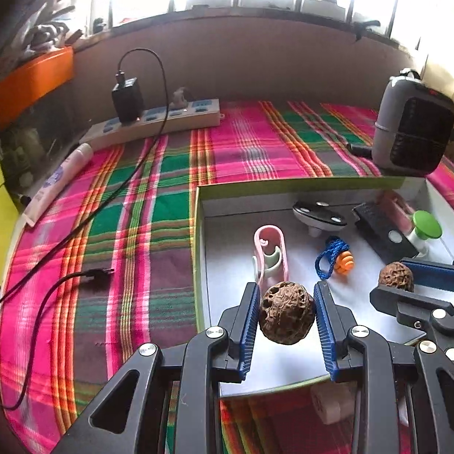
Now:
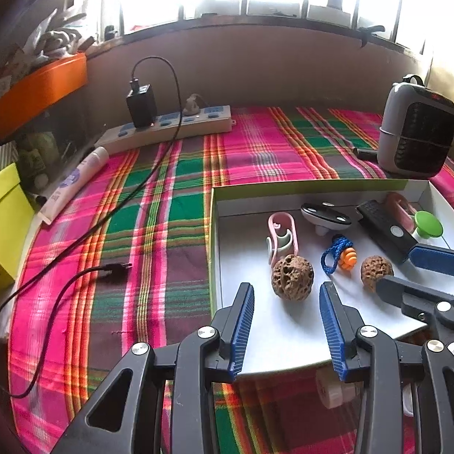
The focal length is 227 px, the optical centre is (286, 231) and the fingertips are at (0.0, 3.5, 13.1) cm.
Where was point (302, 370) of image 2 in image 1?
[297, 387]
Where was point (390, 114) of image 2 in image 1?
[386, 109]
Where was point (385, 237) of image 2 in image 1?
[382, 242]
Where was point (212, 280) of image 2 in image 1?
[197, 287]
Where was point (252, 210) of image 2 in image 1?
[241, 210]
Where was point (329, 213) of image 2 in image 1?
[323, 213]
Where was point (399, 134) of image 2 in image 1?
[395, 130]
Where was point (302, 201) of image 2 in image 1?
[294, 200]
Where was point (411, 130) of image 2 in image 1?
[408, 126]
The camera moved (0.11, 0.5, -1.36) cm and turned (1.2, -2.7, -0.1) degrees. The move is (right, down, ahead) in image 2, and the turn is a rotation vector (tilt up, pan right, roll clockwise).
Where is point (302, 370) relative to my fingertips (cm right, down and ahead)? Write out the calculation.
Same point in image 1: (297, 387)
Lens distortion: too large to triangulate
Depth by eye ≈ 12.5 cm
Right of the camera ≈ 1.0 cm
Down from the camera ≈ 8.9 cm
Offset = (right, down, depth) − fingertips = (1.0, 8.9, 12.5) − (0.0, 3.5, 13.1) = (1.0, 5.4, -0.6) cm
Between the fingers? no
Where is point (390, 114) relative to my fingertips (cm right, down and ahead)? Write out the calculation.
Same point in image 1: (386, 109)
Lens distortion: too large to triangulate
Depth by eye ≈ 23.6 cm
Right of the camera ≈ 13.0 cm
Down from the camera ≈ -14.6 cm
Offset = (right, down, depth) − fingertips = (13.0, -14.6, 23.6) − (0.0, 3.5, 13.1) = (13.0, -18.1, 10.5) cm
Between the fingers? no
